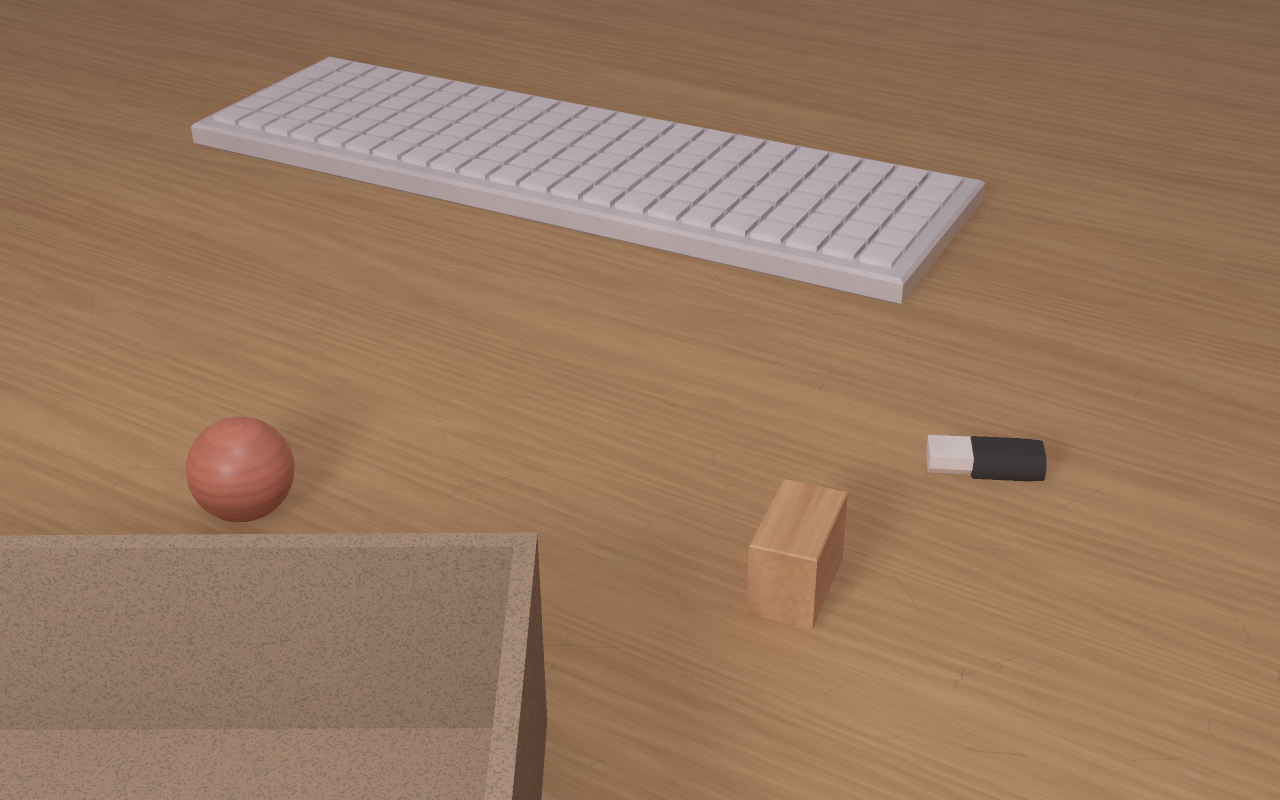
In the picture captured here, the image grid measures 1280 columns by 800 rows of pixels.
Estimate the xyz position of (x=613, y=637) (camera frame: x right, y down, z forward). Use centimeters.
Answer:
(-0.9, 8.1, 52.3)

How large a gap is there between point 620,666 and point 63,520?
229 millimetres

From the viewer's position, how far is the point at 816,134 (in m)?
0.902

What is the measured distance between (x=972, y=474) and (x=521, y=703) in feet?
0.875

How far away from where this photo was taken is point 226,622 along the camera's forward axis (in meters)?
0.460

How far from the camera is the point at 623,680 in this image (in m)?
0.505

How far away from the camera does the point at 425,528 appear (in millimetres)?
577

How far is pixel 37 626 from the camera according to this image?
461mm

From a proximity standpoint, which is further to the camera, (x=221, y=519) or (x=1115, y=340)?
(x=1115, y=340)

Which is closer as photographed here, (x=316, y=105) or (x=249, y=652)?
(x=249, y=652)

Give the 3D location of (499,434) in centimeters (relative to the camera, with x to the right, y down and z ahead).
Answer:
(-5.8, 1.4, 63.1)

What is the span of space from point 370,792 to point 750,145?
1.592ft

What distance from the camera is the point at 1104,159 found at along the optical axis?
0.867 m

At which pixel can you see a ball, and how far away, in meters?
(240, 469), 0.557 meters

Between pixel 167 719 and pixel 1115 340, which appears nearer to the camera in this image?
pixel 167 719

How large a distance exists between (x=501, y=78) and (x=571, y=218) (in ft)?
0.766

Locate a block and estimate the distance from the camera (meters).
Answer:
(796, 553), 0.512 meters

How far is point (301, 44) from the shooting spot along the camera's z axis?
104.4 centimetres

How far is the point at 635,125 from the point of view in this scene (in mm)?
874
